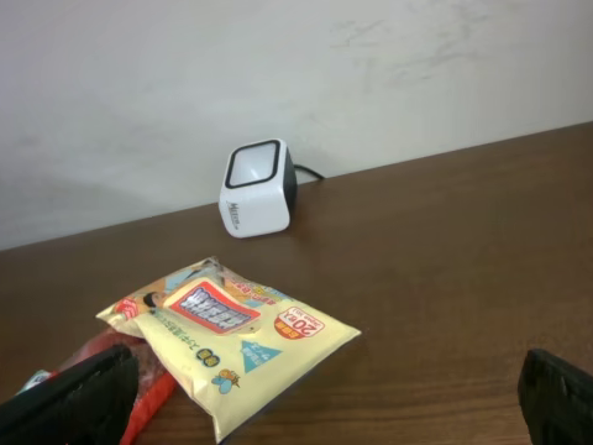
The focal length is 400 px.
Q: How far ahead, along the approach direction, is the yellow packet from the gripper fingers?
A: 16.8 centimeters
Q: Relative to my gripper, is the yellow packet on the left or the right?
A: Left
